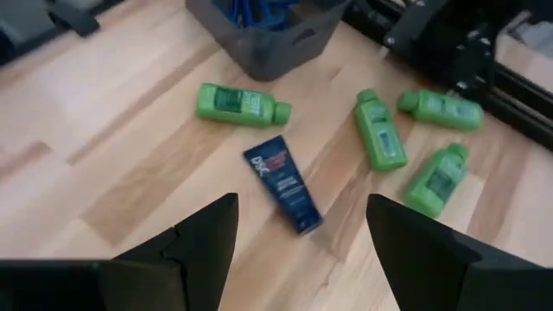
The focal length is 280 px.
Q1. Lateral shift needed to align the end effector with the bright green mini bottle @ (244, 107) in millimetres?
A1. Around 45 mm left.

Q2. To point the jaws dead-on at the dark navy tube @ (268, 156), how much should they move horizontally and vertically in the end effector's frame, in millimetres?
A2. Shift 20 mm left and 50 mm down.

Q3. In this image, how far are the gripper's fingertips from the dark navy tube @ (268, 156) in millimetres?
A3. approx 196 mm

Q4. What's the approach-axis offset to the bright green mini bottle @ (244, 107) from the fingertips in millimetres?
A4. Around 201 mm to go.

